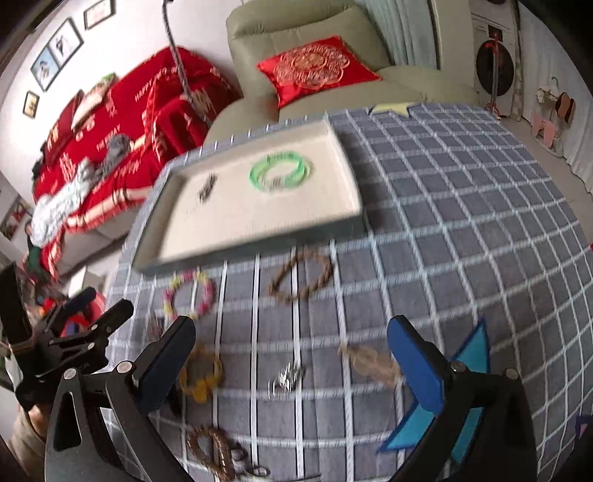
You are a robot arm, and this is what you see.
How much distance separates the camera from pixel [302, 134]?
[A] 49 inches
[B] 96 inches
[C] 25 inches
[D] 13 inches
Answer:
D
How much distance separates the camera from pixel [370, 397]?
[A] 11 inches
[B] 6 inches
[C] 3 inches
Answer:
B
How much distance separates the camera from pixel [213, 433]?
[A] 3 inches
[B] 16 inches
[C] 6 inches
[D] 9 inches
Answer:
C
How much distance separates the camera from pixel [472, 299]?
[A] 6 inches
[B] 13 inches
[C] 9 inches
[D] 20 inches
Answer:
A
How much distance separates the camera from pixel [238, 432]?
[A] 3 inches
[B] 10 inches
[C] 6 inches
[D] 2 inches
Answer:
C
